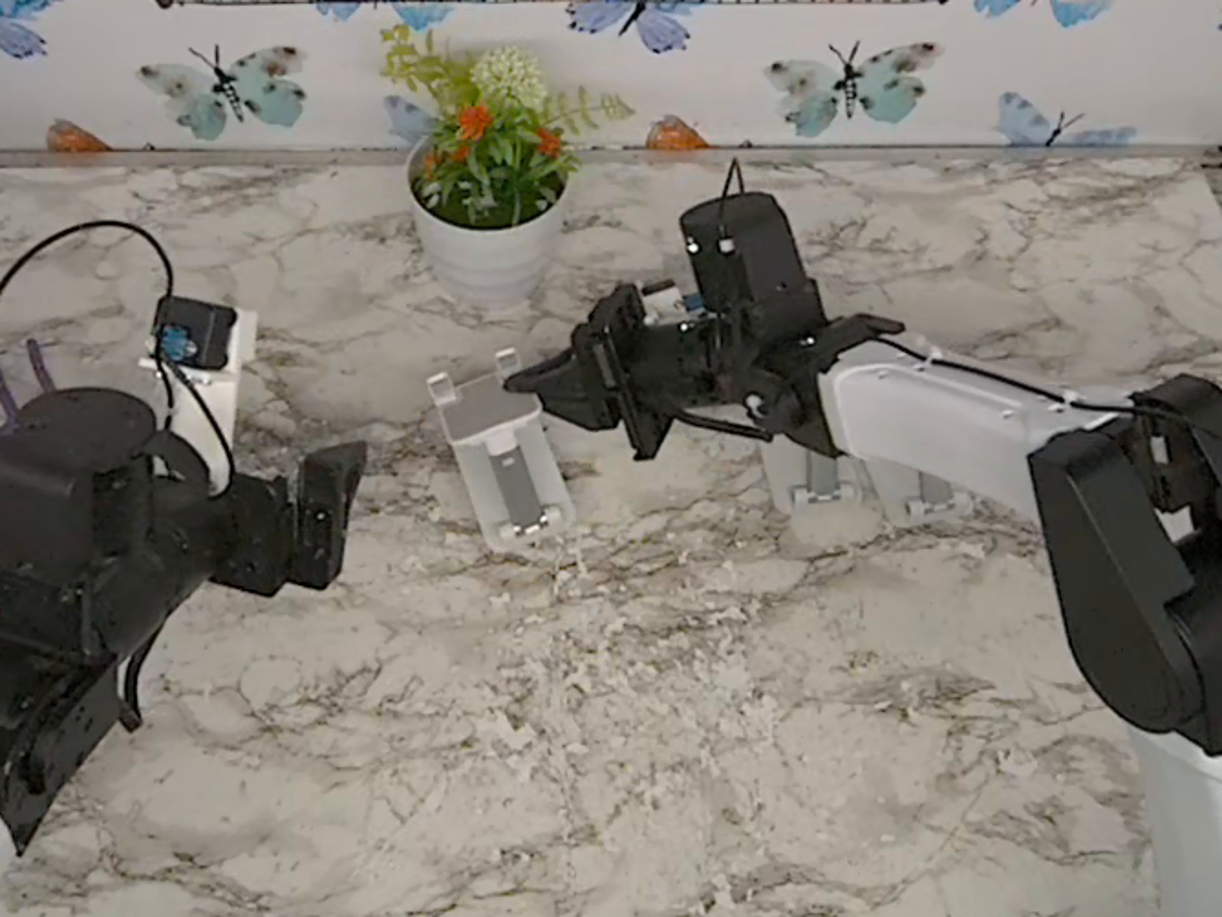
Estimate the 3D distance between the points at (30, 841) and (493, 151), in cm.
57.7
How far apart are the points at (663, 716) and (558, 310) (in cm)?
35.1
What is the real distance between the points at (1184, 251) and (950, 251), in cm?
19.8
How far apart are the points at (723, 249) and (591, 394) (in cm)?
14.0
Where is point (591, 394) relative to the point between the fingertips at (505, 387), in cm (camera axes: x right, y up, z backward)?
5.6, 0.0, 6.1
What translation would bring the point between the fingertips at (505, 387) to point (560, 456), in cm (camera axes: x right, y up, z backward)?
4.0, -6.0, -10.3
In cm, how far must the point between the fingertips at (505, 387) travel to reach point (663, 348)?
12.8
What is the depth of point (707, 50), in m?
1.196
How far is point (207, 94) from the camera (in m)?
1.223
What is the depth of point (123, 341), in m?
1.114
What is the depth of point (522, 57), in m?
1.064
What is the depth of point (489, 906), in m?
0.838
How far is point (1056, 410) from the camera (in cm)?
62.1
